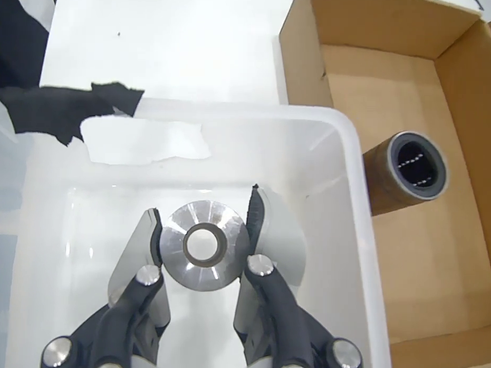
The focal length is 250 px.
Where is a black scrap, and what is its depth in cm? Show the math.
Pixel: (63, 105)
Endpoints: (10, 118), (135, 111)
Size in the image = √((135 - 10)² + (118 - 111)²) = 125 px
True size ≈ 6.4 cm
Depth = focal length × true size / size in the image = 250 × 6.4 / 125 = 12.8 cm
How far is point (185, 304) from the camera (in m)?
0.195
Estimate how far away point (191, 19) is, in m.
0.262
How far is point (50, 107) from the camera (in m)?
0.120
